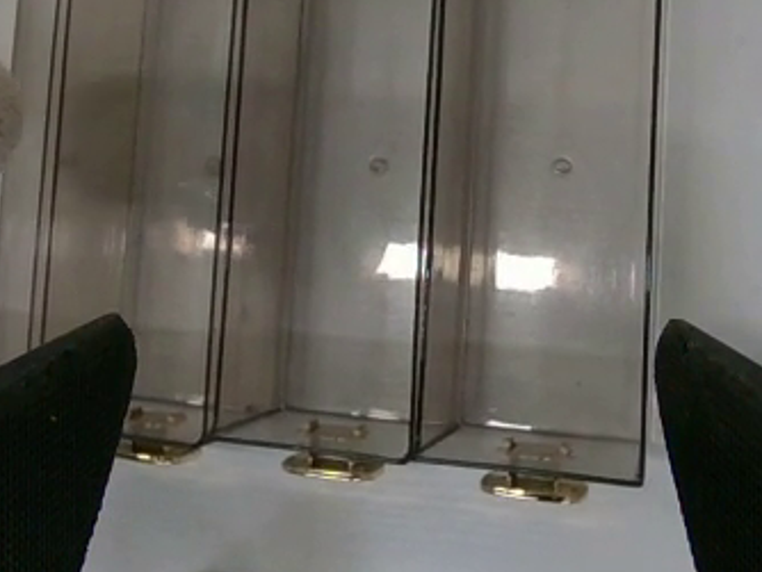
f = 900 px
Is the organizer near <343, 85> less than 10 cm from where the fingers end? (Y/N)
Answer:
N
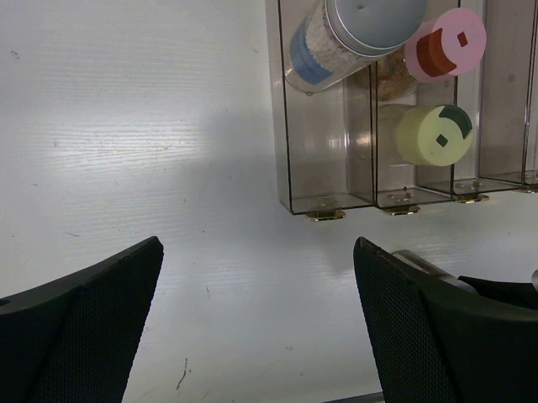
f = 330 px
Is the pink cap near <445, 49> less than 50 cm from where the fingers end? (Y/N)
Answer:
Y
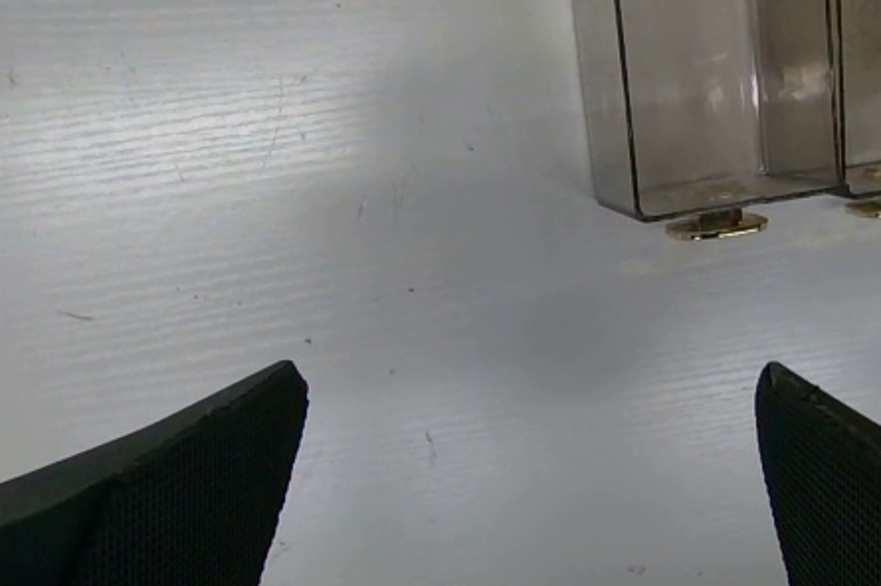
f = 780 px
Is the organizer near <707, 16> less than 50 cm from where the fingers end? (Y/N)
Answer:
Y
